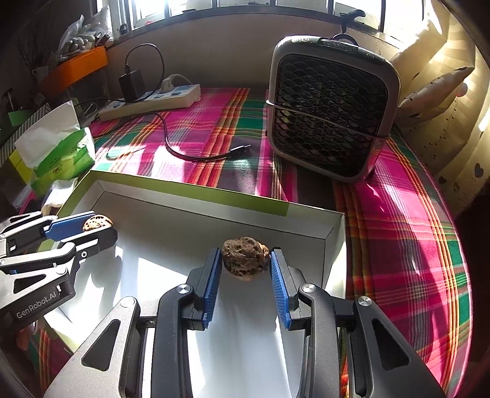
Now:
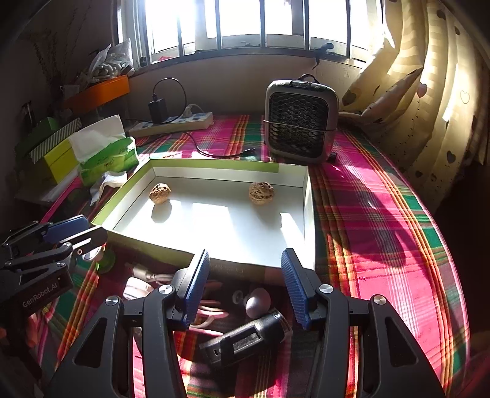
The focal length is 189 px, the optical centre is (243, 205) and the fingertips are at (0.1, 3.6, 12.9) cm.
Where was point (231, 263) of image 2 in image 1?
out of view
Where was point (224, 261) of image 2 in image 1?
out of view
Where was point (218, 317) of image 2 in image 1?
out of view
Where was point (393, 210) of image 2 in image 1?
[436, 273]
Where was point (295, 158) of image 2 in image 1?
[314, 170]
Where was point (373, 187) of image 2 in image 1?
[418, 231]
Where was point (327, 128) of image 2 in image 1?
[379, 132]
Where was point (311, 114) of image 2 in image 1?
[355, 102]
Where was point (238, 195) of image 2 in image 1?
[210, 249]
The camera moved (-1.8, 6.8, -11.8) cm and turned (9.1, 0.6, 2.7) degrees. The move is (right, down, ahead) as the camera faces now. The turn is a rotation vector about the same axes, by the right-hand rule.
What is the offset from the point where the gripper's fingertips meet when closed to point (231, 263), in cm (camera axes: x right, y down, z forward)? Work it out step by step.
Match in image 1: out of view, so can't triangulate
Estimated depth ≈ 13.9 cm
Right of the camera = (x − centre x) × depth / focal length = (231 − 243) × 13.9 / 189 = -0.9 cm
Down from the camera = (y − centre y) × depth / focal length = (263 − 205) × 13.9 / 189 = 4.3 cm
From the fingertips = (right, down, depth) − fingertips = (-0.9, 4.3, 13.9) − (0.1, 3.6, 12.9) = (-1.0, 0.7, 1.0) cm
If I closed now, would that point be between the fingertips? maybe
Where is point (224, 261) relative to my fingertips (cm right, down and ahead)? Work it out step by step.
Match in image 1: out of view, so can't triangulate
Estimated depth ≈ 13.9 cm
Right of the camera = (x − centre x) × depth / focal length = (224 − 243) × 13.9 / 189 = -1.4 cm
Down from the camera = (y − centre y) × depth / focal length = (261 − 205) × 13.9 / 189 = 4.1 cm
From the fingertips = (right, down, depth) − fingertips = (-1.4, 4.1, 13.9) − (0.1, 3.6, 12.9) = (-1.5, 0.5, 1.0) cm
If I closed now, would that point be between the fingertips? maybe
